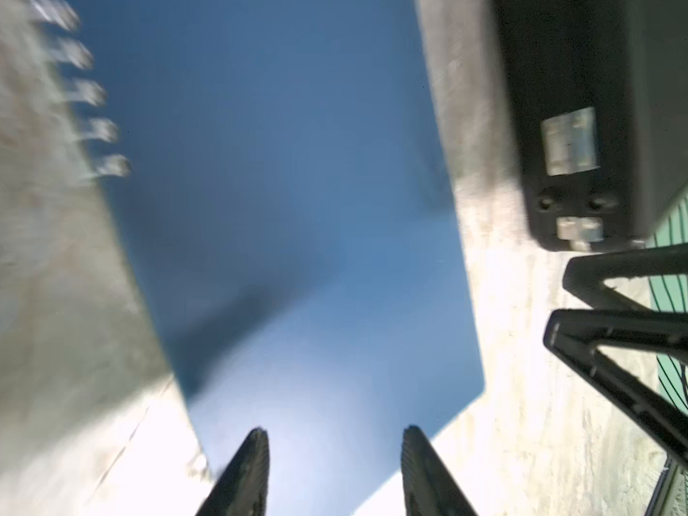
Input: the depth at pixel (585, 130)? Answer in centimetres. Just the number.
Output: 19.3
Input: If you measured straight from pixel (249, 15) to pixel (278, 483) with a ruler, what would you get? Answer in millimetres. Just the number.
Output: 176
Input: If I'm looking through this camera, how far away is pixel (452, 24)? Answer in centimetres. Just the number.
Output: 18.2
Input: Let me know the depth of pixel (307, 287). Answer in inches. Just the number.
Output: 5.5
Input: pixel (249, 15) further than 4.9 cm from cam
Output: yes
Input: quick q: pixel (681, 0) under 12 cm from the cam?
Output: no
